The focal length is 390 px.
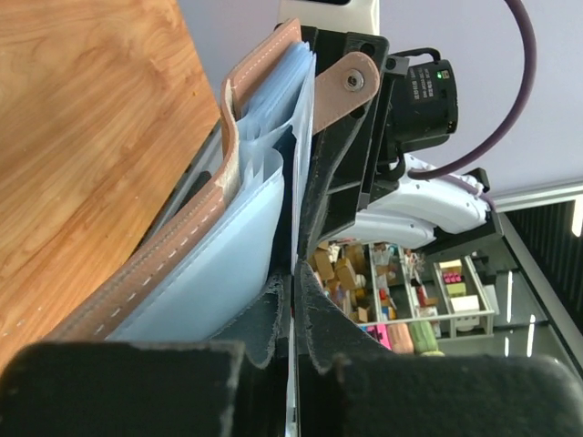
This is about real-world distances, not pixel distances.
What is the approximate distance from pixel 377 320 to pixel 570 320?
6.601 ft

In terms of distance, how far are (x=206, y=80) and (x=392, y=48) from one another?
30.6 centimetres

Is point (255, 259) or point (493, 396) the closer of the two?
point (493, 396)

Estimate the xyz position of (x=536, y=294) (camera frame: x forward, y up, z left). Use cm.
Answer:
(432.5, -85.1, -274.6)

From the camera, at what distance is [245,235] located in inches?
3.93

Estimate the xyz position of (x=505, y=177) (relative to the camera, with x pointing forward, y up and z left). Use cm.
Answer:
(75.0, 8.0, -41.1)

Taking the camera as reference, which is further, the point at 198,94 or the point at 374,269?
the point at 374,269

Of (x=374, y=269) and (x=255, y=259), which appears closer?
(x=255, y=259)

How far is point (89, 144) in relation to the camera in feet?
1.14

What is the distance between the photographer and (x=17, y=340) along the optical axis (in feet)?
0.82

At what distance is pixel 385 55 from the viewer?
19.6cm

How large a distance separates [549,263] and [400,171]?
4973 mm

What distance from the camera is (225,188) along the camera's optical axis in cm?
9.4

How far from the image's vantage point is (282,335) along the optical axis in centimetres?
8.2

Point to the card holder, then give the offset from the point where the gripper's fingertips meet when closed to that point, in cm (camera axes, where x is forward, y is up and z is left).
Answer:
[177, 244], offset (-6.8, 1.4, 2.4)

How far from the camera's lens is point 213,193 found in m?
0.09

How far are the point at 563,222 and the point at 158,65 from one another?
4.76m

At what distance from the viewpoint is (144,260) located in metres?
0.08
